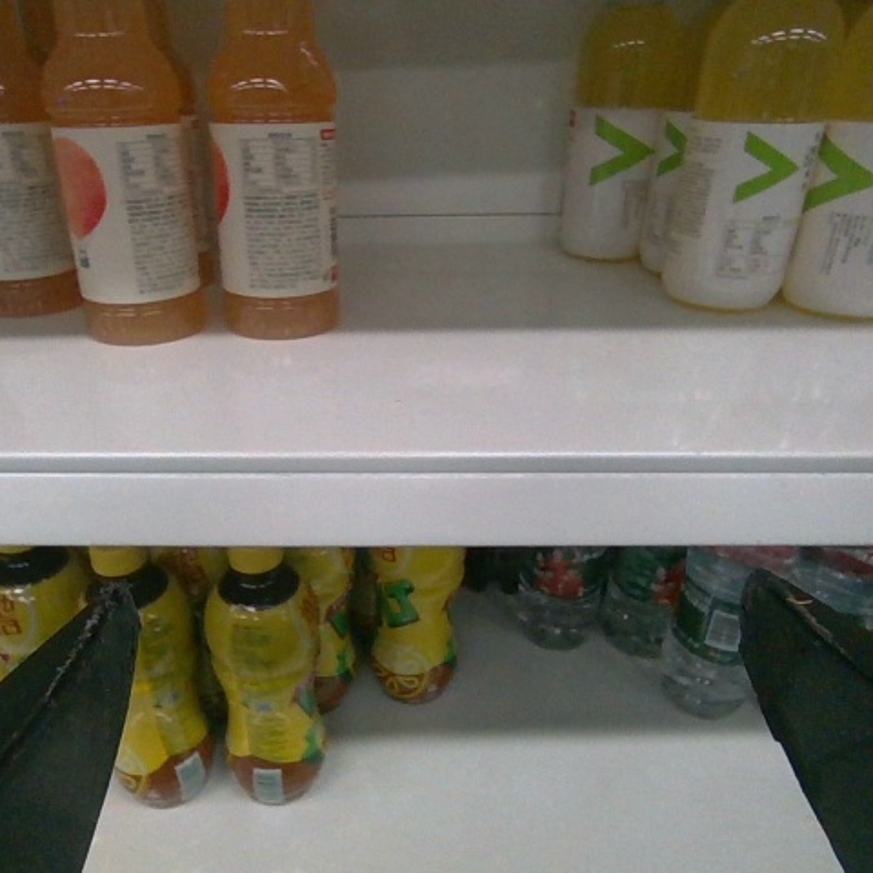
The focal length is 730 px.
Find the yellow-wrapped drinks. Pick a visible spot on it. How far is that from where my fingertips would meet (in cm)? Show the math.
Where the fingertips would meet: pixel (429, 619), depth ≈ 10.0 cm
Yellow-wrapped drinks: pixel (260, 675), depth ≈ 40.6 cm
Forward = object depth − fingertip depth = 40.6 − 10.0 = 30.6 cm
Right of the fingertips ≈ -6.7 cm
Down from the fingertips ≈ 10.1 cm
Straight-line distance = √(forward² + right² + down²) = √(30.6² + (-6.7)² + 10.1²) = 32.9 cm
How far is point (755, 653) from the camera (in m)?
0.098
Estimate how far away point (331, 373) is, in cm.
34.3
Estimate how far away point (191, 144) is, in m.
0.361
